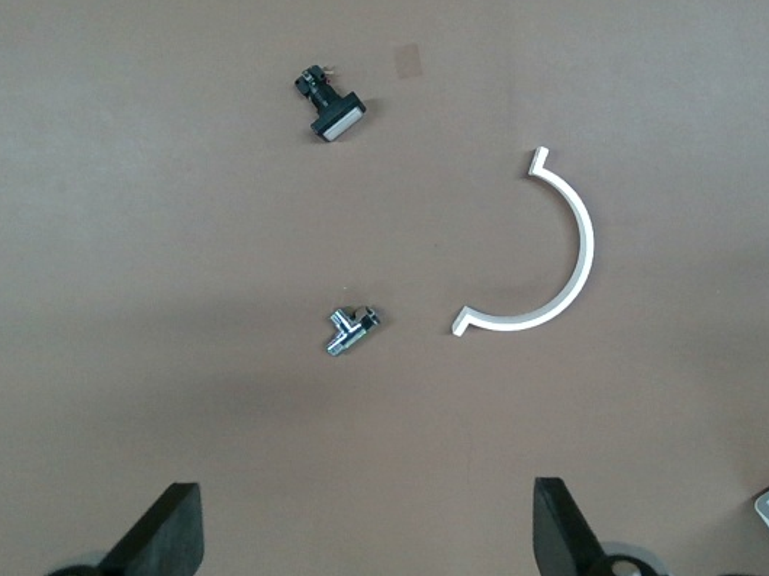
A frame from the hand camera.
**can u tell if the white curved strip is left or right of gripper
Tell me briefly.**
right

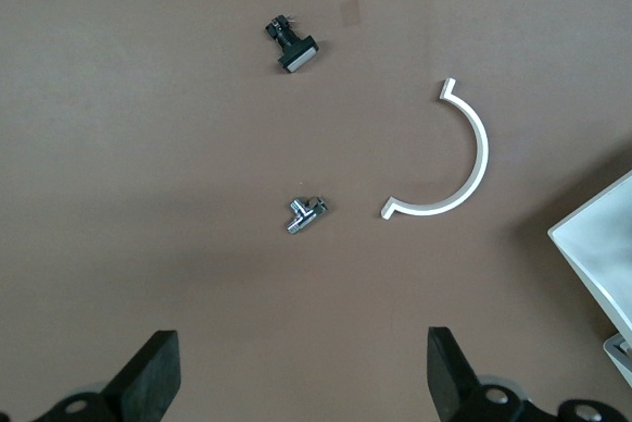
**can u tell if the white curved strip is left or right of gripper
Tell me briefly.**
right

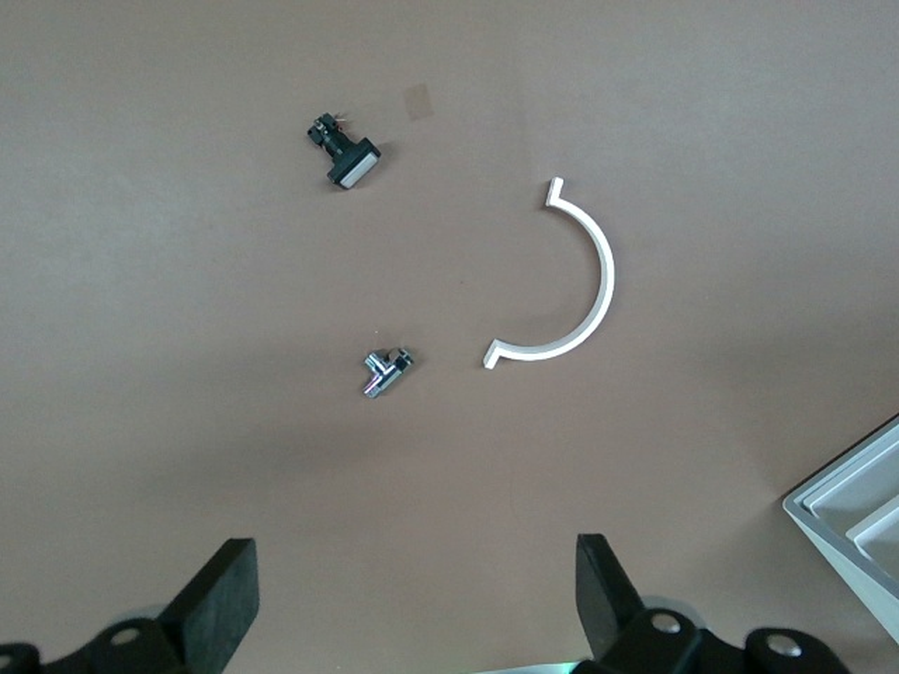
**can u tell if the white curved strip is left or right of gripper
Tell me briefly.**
right

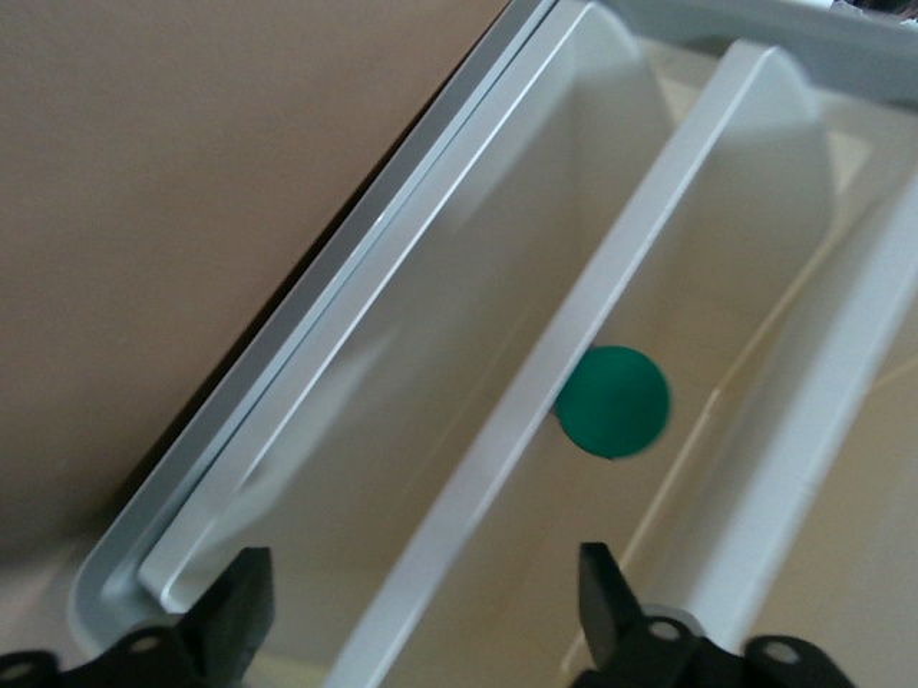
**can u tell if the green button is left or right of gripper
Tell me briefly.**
right

